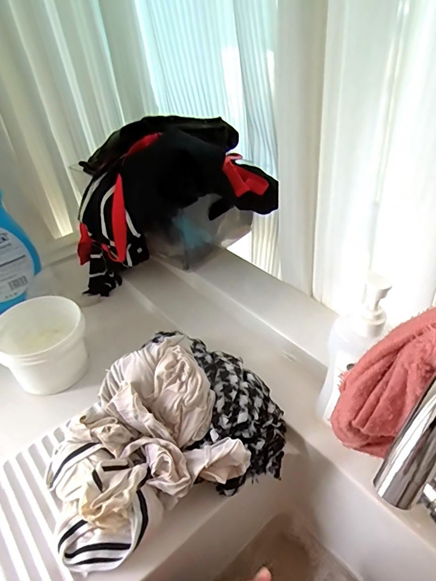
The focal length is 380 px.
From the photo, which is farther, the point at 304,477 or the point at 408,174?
the point at 304,477

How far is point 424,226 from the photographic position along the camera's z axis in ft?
1.359

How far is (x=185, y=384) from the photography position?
16.79 inches

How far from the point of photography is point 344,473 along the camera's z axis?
455 mm

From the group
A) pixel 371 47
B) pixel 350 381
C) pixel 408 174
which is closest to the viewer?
pixel 350 381

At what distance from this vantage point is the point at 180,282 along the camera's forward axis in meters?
0.697

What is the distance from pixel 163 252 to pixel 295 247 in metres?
0.252

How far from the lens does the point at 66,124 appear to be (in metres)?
0.718

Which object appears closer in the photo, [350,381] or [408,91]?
[350,381]

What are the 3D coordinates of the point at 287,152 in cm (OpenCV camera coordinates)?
(8.7, -17.3, 47.7)

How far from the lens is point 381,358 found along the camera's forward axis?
251mm

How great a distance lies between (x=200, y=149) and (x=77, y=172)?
0.339 meters

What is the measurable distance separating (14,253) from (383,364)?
632mm

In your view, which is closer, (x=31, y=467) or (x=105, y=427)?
(x=105, y=427)

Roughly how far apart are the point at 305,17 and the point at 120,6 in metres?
0.447

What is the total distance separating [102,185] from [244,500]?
47.3cm

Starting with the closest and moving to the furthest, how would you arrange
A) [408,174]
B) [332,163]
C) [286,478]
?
[408,174] → [332,163] → [286,478]

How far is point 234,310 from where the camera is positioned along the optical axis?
0.631 meters

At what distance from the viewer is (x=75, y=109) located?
0.729 meters

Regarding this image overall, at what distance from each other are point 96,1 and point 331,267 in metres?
0.619

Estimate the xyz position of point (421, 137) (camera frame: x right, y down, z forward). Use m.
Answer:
(0.191, -0.144, 0.360)

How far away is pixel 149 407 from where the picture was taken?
442mm

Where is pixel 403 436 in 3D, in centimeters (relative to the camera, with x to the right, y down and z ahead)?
(9.8, 7.8, 20.2)
